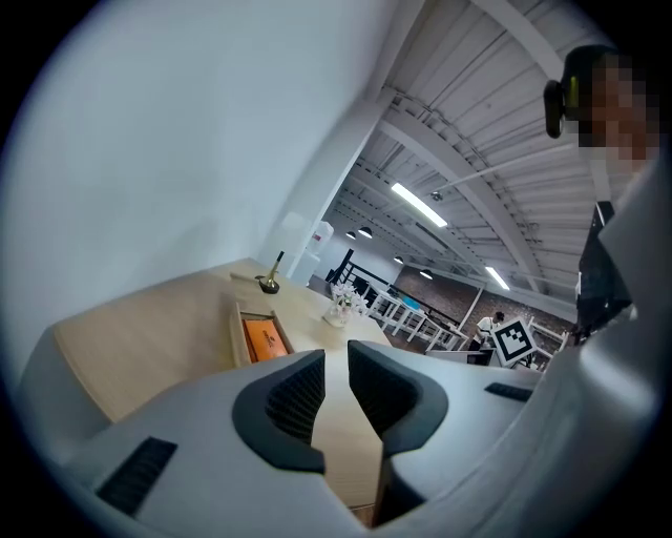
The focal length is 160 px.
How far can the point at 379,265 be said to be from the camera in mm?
4598

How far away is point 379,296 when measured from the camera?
10.421 feet

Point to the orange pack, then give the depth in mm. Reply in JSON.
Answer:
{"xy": [261, 337], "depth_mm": 308}

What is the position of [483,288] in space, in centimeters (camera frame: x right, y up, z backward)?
(431.0, -63.8, -372.5)

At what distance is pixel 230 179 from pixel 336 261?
4.274m

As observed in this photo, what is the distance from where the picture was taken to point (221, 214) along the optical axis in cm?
49.6

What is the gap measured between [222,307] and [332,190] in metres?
1.197

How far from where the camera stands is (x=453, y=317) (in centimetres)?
398.2

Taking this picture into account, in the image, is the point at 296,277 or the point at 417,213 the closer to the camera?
the point at 296,277

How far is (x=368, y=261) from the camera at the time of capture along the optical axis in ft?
15.152

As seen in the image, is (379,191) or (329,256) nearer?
(379,191)

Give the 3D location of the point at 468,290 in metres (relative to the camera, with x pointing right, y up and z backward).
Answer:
(3.927, -0.710, -3.968)

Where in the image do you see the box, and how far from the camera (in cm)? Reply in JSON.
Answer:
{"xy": [237, 328], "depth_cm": 30.9}

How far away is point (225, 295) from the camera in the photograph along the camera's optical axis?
0.481 meters

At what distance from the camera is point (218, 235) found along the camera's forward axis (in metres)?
0.545

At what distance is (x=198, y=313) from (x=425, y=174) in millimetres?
3203

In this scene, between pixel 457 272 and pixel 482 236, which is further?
pixel 457 272

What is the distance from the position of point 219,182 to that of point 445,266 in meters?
5.500

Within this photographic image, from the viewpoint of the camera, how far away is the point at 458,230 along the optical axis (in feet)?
10.539
